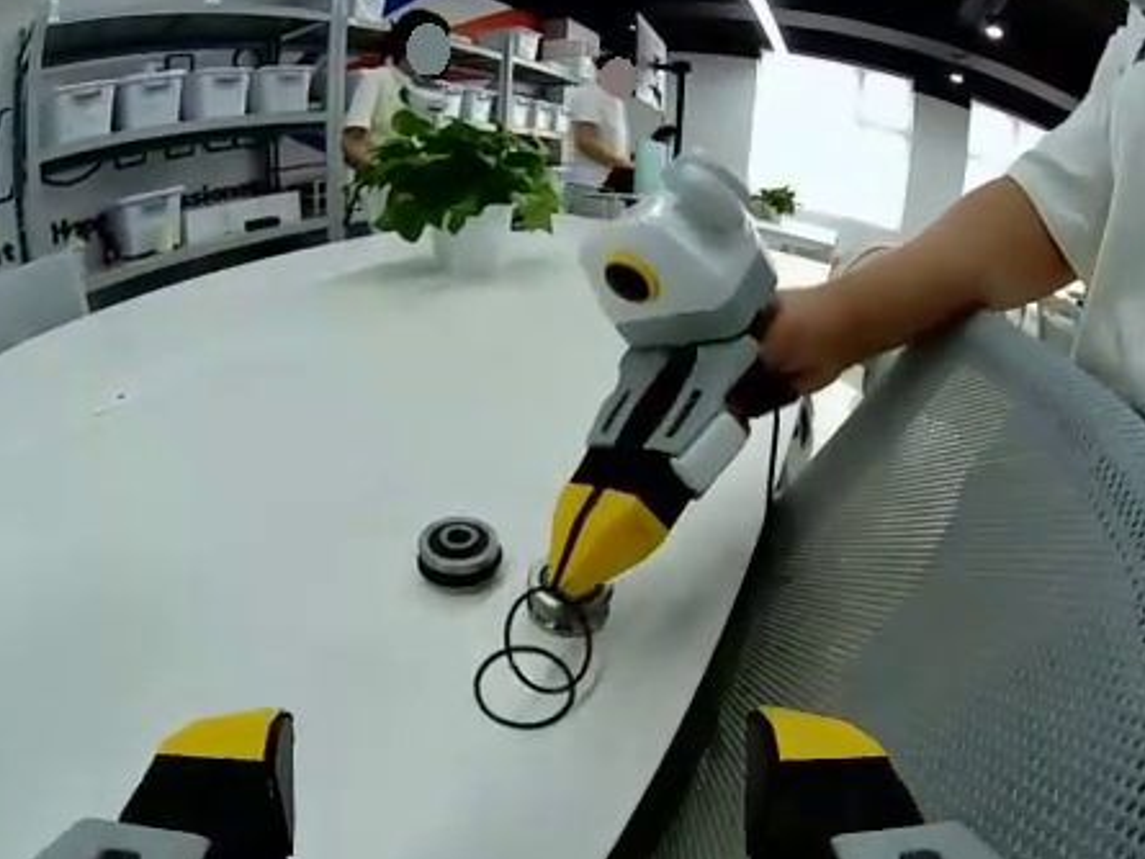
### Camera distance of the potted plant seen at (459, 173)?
80.3 centimeters

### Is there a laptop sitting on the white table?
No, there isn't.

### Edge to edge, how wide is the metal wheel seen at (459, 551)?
4.3 centimeters

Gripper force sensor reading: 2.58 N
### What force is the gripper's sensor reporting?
2.58 N

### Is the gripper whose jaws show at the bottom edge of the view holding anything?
No, nothing is between its jaws.

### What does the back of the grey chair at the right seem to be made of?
It seems to be made of a woven mesh fabric.

